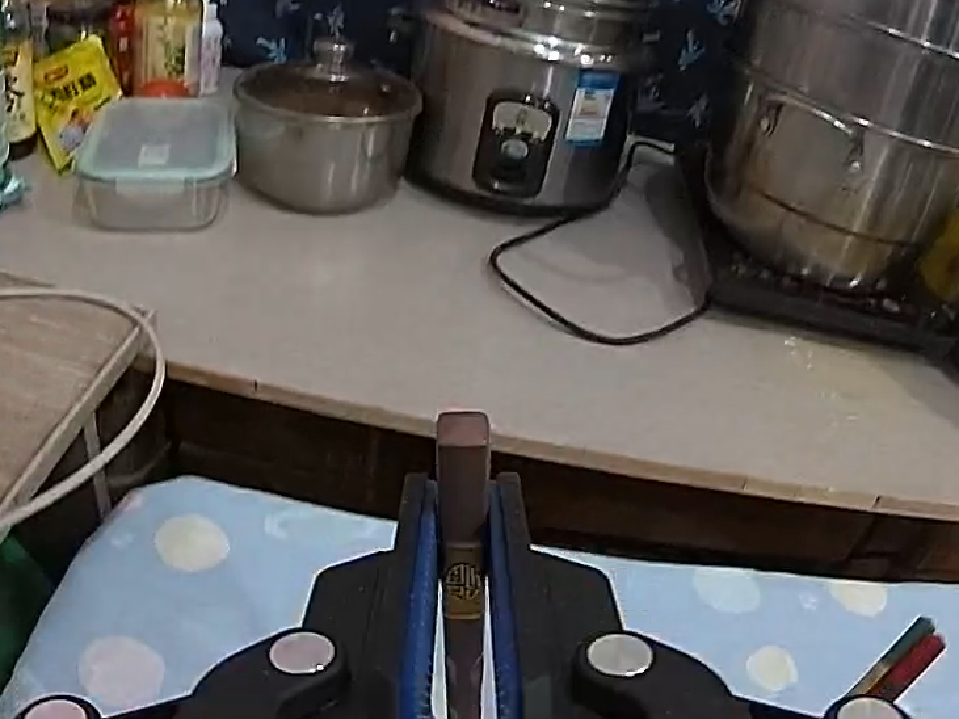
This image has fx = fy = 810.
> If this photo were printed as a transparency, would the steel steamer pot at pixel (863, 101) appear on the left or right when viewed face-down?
Left.
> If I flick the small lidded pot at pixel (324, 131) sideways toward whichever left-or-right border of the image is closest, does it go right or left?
Left.
